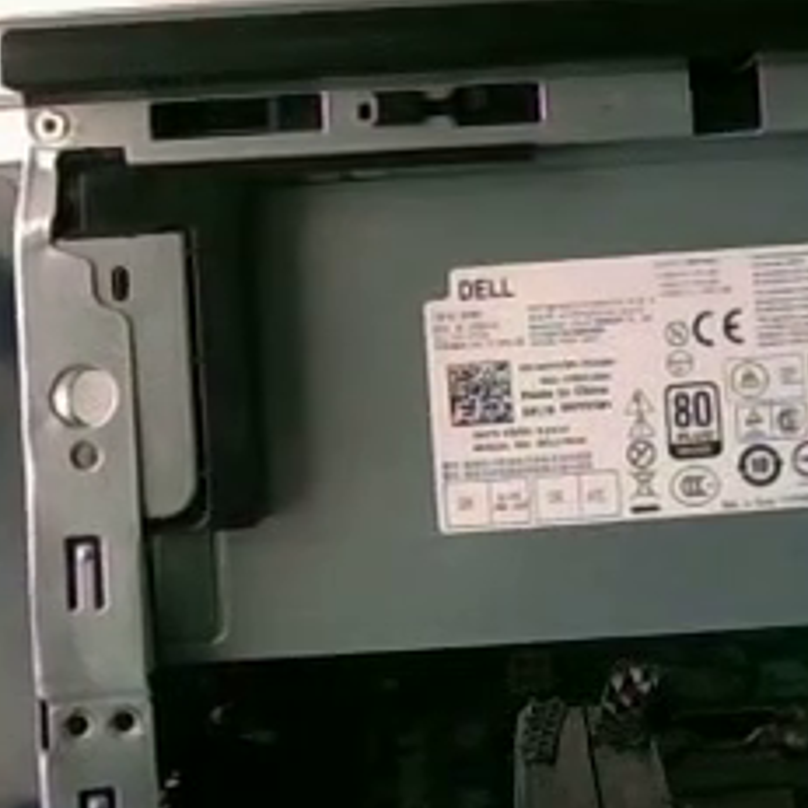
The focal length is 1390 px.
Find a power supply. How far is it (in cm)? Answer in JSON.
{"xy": [613, 410], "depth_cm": 22.3}
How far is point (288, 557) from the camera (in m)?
0.22
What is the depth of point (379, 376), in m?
0.22
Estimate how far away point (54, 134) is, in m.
0.21
